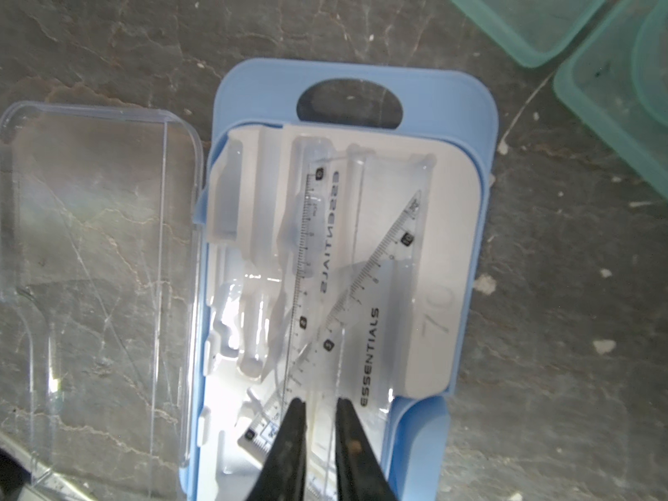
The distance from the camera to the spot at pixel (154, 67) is 11.6 centimetres.
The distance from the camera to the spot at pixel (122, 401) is 13.5 centimetres.
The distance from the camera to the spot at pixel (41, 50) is 11.9 centimetres.
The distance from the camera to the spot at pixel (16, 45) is 11.9 centimetres.
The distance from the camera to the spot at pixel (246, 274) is 10.5 centimetres.
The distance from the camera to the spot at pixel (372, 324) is 10.2 centimetres.
